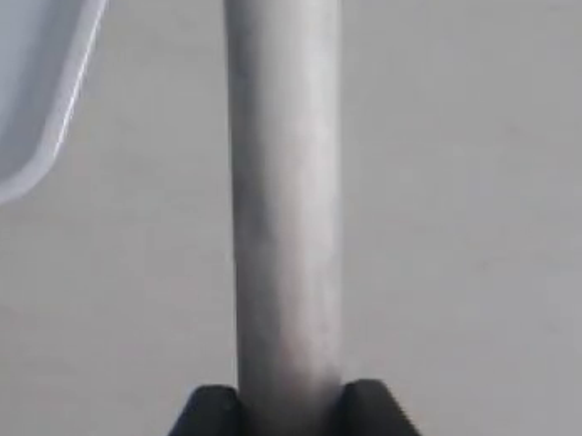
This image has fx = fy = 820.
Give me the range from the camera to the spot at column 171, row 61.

~10.4 in.

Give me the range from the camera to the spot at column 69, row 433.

~10.9 in.

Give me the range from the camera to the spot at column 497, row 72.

~10.4 in.

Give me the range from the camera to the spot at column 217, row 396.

~4.4 in.

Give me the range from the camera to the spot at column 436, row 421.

~10.9 in.

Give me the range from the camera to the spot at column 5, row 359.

~10.7 in.

